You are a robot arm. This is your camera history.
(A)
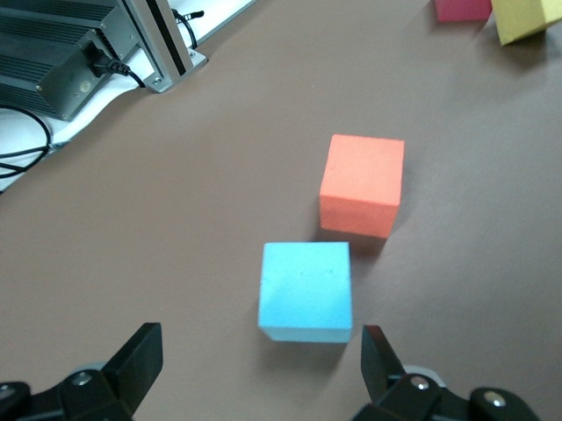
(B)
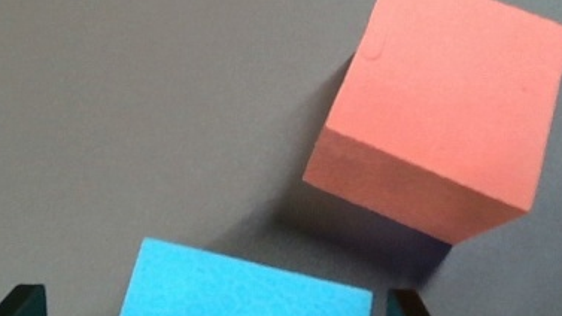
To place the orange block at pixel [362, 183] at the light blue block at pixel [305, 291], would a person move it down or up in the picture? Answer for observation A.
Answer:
down
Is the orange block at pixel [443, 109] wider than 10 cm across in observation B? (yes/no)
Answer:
No.
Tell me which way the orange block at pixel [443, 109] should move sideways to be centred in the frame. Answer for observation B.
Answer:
left
